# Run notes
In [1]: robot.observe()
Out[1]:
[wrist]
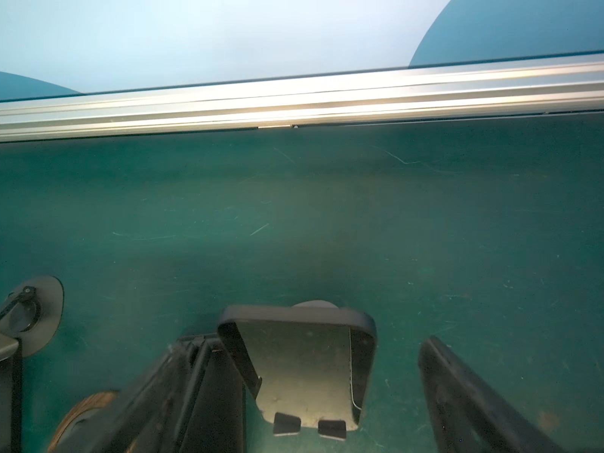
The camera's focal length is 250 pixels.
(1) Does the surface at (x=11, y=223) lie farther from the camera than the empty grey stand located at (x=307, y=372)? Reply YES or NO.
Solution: YES
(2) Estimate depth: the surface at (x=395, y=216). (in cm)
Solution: 28.5 centimetres
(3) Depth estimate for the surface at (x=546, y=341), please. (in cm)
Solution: 23.6 centimetres
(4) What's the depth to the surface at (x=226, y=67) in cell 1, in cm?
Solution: 26.6 centimetres
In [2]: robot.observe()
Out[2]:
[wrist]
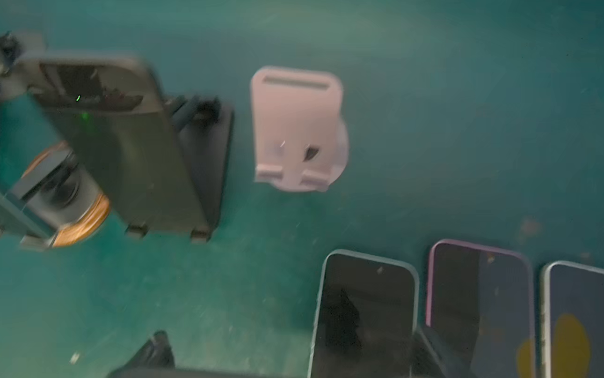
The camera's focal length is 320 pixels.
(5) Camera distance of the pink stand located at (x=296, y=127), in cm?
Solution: 21.3 centimetres
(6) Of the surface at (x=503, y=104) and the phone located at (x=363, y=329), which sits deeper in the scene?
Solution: the surface at (x=503, y=104)
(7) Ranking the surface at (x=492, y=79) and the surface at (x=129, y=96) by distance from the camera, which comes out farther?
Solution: the surface at (x=492, y=79)
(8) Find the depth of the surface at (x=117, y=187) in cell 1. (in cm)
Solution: 34.1 centimetres
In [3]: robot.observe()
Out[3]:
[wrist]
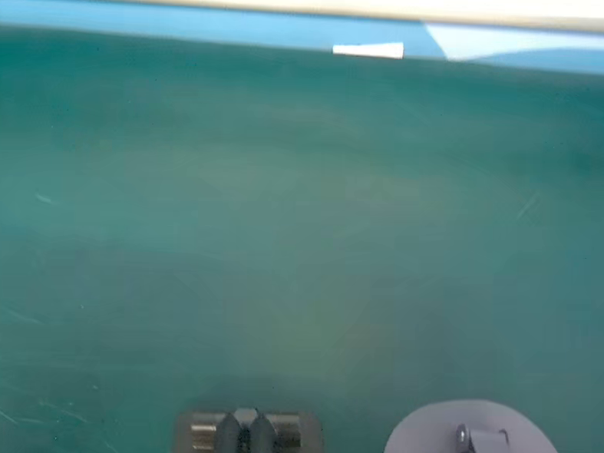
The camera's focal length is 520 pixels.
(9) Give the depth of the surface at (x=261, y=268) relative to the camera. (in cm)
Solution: 28.5 centimetres
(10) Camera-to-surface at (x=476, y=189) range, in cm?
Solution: 32.0 centimetres
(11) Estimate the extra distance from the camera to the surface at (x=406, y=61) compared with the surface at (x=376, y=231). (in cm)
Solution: 6.7 centimetres
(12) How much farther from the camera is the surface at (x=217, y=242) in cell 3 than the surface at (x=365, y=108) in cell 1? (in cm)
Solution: 4.6 centimetres
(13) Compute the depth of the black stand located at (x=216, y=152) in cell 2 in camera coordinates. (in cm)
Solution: 28.1 centimetres
